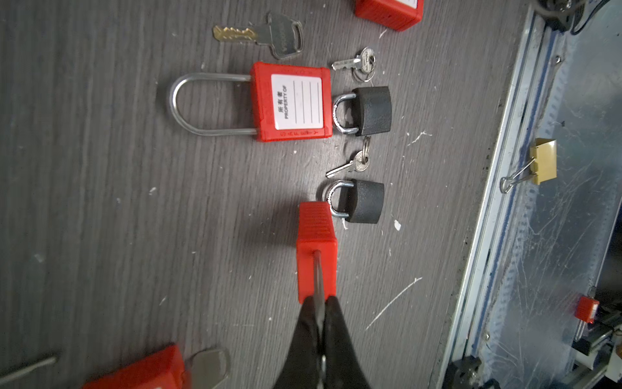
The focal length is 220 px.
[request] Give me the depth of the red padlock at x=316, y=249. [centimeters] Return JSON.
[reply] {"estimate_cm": 10.5}
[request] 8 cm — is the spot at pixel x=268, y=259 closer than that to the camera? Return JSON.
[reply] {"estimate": false}
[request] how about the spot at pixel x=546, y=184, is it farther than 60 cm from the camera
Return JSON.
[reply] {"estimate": false}
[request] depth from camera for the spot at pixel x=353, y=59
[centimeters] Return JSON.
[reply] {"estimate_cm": 15.4}
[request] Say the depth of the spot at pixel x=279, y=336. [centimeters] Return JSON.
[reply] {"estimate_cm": 16.7}
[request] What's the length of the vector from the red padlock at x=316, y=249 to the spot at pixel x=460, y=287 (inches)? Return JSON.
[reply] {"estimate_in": 10.2}
